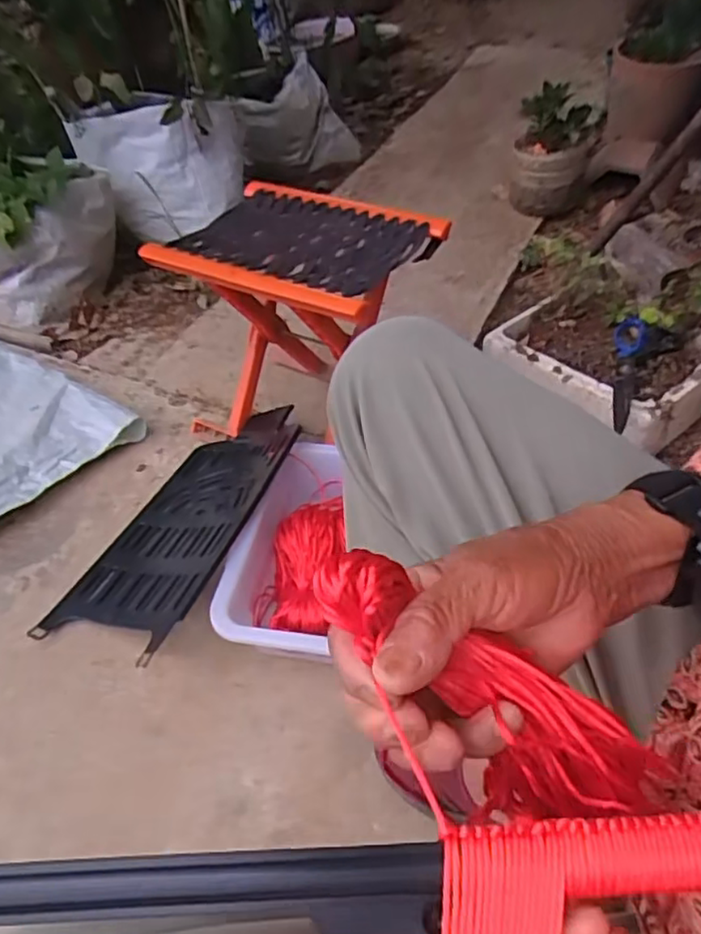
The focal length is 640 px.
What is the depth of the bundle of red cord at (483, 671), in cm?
26.0
